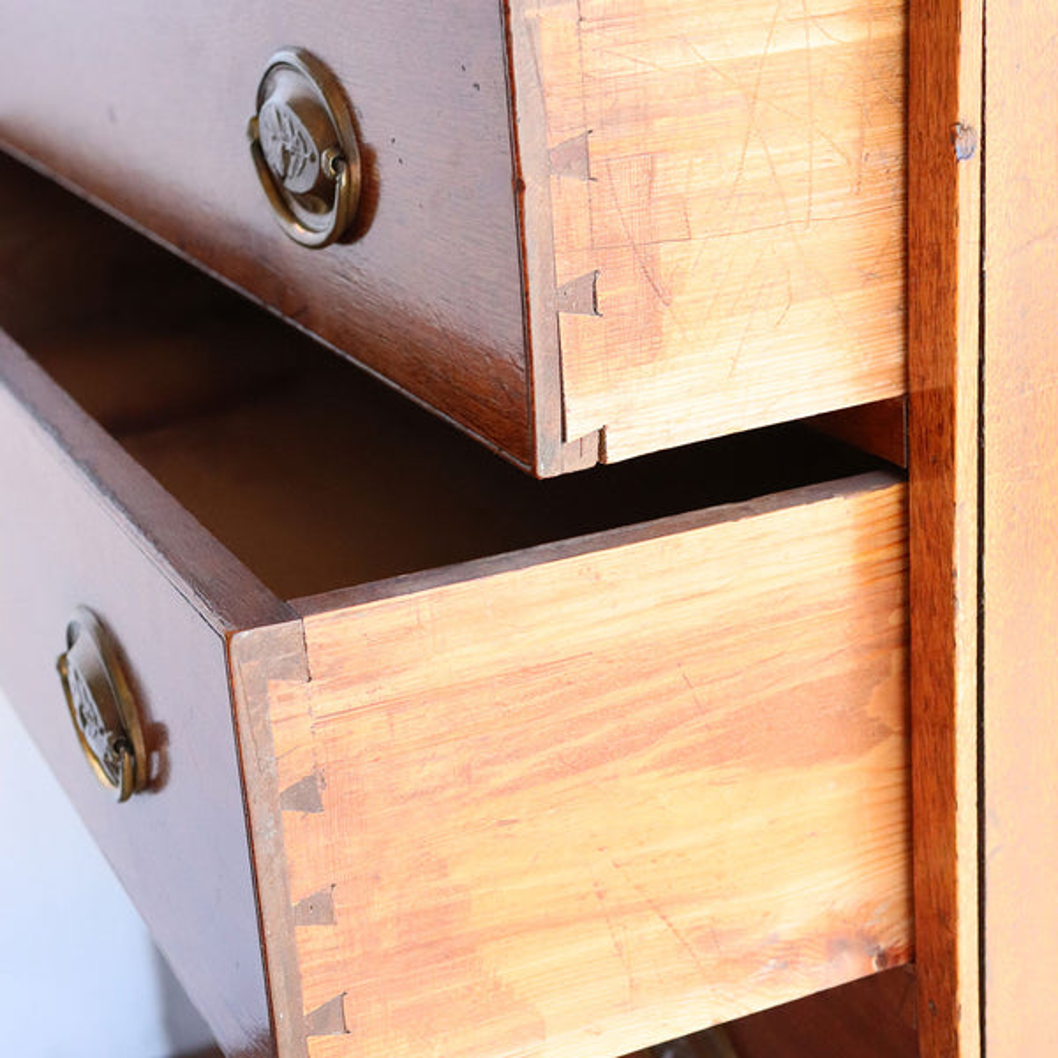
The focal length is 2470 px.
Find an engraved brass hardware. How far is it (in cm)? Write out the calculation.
Pixel: (305, 149)
Endpoints: (288, 48), (321, 245)
Size in pixels = sqrt((321 - 288)^2 + (245 - 48)^2) = 200 px
Physical size: about 5.6 cm
Distance from the camera = focal length * physical size / size in pixels = 2470 * 5.6 / 200 = 69.2 cm
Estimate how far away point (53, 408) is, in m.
0.811
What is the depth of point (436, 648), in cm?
64.2
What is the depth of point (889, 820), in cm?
72.6
